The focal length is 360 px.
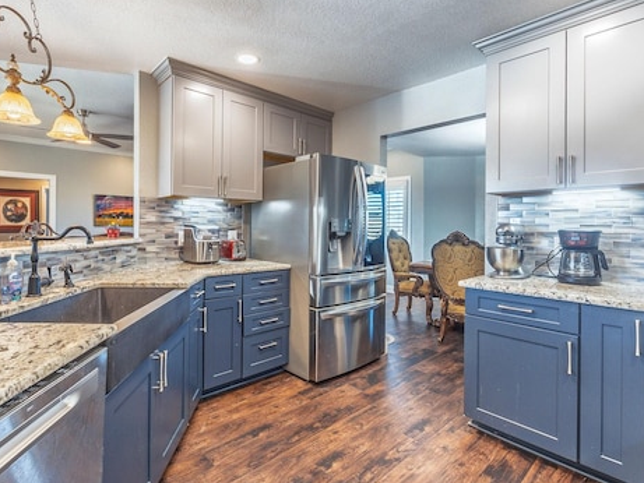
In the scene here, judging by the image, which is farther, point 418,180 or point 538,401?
point 418,180

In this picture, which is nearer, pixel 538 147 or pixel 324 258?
pixel 538 147

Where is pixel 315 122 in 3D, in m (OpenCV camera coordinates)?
(-0.09, -1.25, 3.65)

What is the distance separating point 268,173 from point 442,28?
5.41 ft

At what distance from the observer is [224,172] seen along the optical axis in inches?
113

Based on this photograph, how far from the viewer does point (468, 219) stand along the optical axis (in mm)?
6351

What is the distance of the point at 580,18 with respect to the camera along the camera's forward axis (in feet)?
6.67

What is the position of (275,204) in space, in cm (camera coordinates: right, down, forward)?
(-41, -32, 301)

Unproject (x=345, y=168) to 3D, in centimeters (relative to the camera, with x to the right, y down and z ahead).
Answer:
(17, -59, 280)

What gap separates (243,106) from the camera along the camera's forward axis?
2.99m

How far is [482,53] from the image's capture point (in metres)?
2.51

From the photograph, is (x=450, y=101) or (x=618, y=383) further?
(x=450, y=101)

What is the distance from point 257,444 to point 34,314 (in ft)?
4.26

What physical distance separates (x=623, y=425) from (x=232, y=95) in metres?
3.15

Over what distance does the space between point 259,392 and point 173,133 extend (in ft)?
6.66

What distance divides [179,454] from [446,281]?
2910 mm

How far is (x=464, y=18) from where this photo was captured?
2.13m

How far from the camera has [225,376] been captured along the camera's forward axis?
2484 millimetres

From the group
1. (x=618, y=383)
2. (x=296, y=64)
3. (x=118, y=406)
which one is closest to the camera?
(x=118, y=406)

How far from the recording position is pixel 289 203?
9.42 feet

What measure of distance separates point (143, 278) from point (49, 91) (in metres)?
1.21

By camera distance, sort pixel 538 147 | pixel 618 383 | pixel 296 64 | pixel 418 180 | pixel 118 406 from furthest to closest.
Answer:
pixel 418 180
pixel 296 64
pixel 538 147
pixel 618 383
pixel 118 406

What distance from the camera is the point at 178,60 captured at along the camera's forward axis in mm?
2507
